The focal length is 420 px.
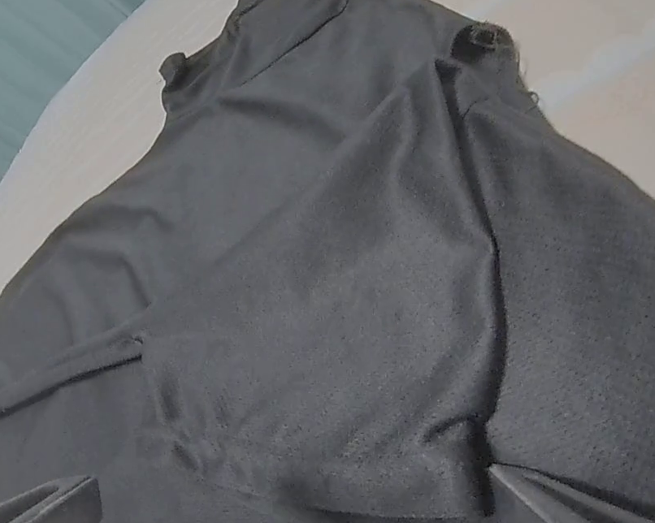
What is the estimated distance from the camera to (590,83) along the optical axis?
137mm

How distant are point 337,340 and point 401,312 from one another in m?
0.023

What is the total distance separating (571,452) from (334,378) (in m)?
0.070

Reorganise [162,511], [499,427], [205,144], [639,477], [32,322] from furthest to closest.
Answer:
1. [32,322]
2. [205,144]
3. [162,511]
4. [499,427]
5. [639,477]

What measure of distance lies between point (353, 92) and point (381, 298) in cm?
12.2

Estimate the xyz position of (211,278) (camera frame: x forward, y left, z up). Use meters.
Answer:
(0.188, 0.053, -0.008)

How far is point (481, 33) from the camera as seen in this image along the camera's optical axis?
16.2 cm

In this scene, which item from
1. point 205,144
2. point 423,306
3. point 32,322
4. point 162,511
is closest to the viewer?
point 423,306

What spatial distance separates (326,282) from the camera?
14.9cm

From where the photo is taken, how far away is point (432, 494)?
0.095 meters

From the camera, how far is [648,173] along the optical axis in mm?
112

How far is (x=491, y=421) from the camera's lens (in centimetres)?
10.2

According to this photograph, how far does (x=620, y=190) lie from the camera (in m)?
0.102

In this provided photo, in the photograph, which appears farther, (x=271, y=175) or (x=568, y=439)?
(x=271, y=175)

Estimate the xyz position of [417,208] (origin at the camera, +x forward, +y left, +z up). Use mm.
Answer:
(139, -30, 17)

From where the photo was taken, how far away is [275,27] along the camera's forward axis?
29.9 cm

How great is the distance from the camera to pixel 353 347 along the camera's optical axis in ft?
0.431

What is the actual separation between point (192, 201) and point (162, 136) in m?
0.114

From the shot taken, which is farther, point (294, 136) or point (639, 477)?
point (294, 136)

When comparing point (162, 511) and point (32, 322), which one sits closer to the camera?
point (162, 511)

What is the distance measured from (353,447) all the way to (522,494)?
51 mm

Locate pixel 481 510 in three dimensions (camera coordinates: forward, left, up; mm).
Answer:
(92, -39, -60)

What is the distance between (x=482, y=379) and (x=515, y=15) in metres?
0.168
